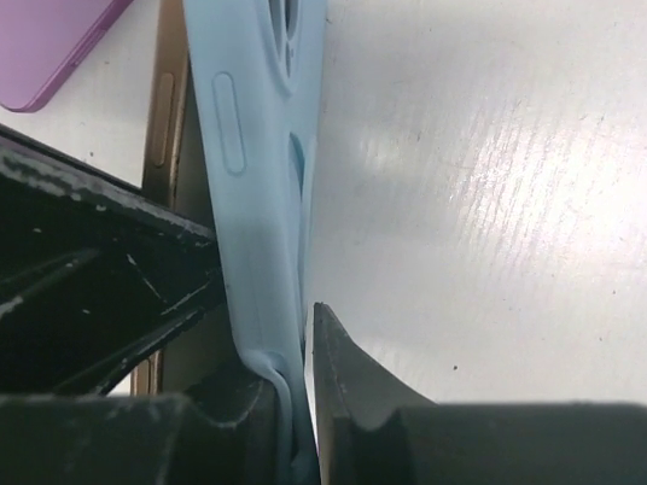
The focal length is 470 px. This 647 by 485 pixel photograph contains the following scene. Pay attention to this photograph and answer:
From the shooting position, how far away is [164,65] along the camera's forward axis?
117mm

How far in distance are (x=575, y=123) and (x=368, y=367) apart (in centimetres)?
10.7

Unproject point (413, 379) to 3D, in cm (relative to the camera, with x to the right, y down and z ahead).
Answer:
(3.4, 5.1, 17.5)

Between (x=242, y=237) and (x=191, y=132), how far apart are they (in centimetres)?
4.9

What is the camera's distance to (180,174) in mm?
120

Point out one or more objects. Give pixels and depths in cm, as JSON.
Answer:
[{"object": "purple case", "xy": [33, 24], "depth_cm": 17.1}]

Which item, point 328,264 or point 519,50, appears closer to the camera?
point 519,50

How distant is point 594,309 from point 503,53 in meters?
0.09

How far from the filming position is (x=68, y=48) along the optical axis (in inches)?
6.68

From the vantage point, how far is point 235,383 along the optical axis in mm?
85

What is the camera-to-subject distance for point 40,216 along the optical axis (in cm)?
7.3

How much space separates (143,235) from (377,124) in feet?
0.31

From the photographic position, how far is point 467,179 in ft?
0.51

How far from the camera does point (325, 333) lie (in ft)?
0.37

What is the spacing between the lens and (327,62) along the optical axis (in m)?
0.15

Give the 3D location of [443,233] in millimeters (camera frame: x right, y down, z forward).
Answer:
(41, -3, 161)

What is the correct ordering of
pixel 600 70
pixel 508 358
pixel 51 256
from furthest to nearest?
pixel 508 358 → pixel 600 70 → pixel 51 256

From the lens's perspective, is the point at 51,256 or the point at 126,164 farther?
the point at 126,164
